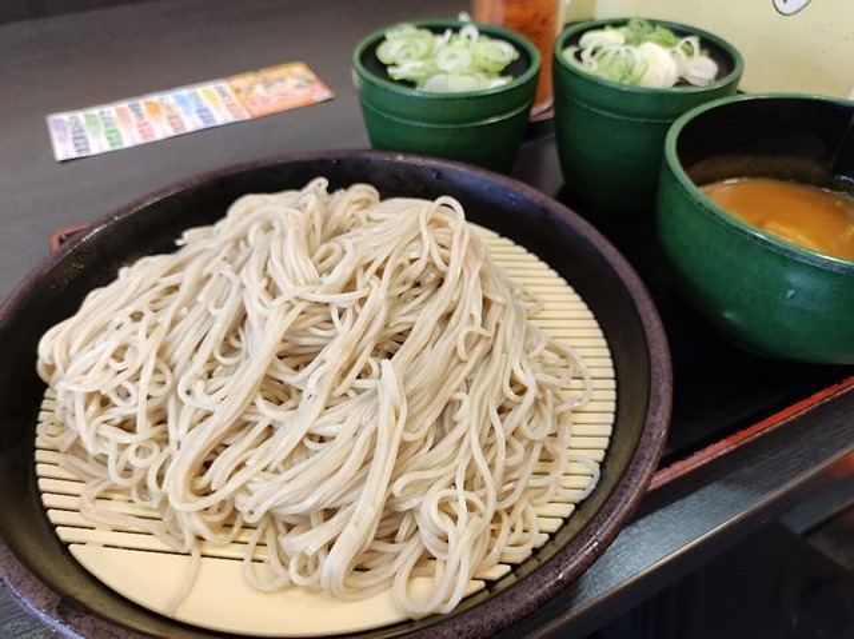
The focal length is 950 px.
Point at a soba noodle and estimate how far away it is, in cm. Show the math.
Pixel: (322, 395)
Opposite edges: (38, 363), (570, 427)
Apparent size = sqrt((570 - 38)^2 + (427 - 363)^2) = 536 px
Actual size ≈ 19.4 cm
Depth = focal length * actual size / apparent size = 950 * 19.4 / 536 = 34.4 cm
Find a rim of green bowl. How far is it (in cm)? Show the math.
Pixel: (457, 27)
Opposite edges: (351, 63), (541, 58)
Apparent size = sqrt((541 - 351)^2 + (63 - 58)^2) = 190 px
Actual size ≈ 9.1 cm
Depth = focal length * actual size / apparent size = 950 * 9.1 / 190 = 45.5 cm
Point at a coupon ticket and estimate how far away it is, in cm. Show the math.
Pixel: (183, 110)
Opposite edges: (52, 139), (319, 80)
Apparent size = sqrt((319 - 52)^2 + (139 - 80)^2) = 273 px
Actual size ≈ 16.5 cm
Depth = focal length * actual size / apparent size = 950 * 16.5 / 273 = 57.4 cm
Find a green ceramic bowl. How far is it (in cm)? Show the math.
Pixel: (737, 250)
Opposite edges: (731, 98), (782, 356)
Apparent size = sqrt((782 - 731)^2 + (356 - 98)^2) = 263 px
Actual size ≈ 10.2 cm
Depth = focal length * actual size / apparent size = 950 * 10.2 / 263 = 36.8 cm
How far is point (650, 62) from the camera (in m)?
0.42
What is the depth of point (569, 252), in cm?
40.2
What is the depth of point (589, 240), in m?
0.39
